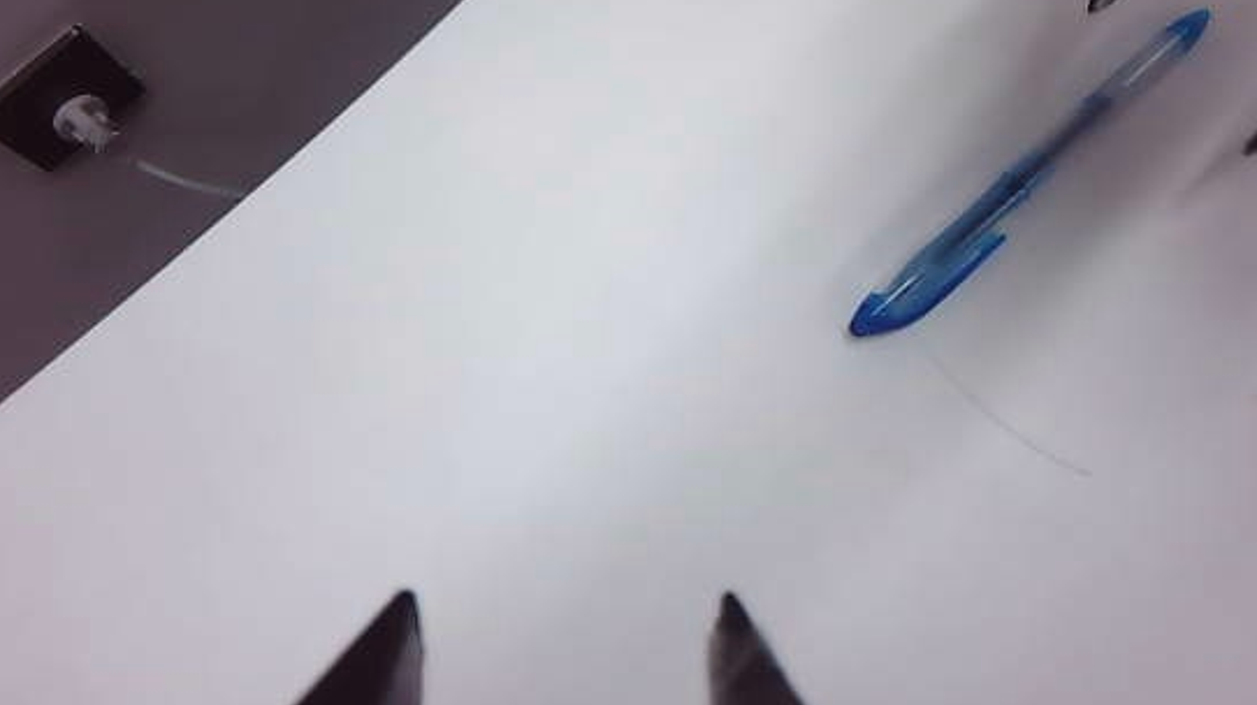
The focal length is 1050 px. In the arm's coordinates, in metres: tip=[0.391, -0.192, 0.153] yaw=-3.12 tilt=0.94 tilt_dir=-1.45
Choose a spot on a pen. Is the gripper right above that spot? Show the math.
Pen: pixel (1035, 175)
Spot straight below the gripper: (726, 671)
Offset right in the image ≈ 0.094 m
Offset up in the image ≈ 0.139 m
Image right, in the arm's axes = (cos(yaw), sin(yaw)) = (cos(-3.12), sin(-3.12)) = (-1.000, -0.022)
Image up, in the arm's axes = (-sin(yaw), cos(yaw)) = (0.022, -1.000)
Move = offset right × image right + offset up × image up = 0.094 × (-1.000, -0.022) + 0.139 × (0.022, -1.000) = (-0.091, -0.141) m
Goal = tip + move = (0.391, -0.192) + (-0.091, -0.141) = (0.300, -0.333) m
Distance to move = √((-0.091)² + (-0.141)²) = 0.168 m
Lined up (within 0.02 m)? 0.168 ≥ 0.02, so no
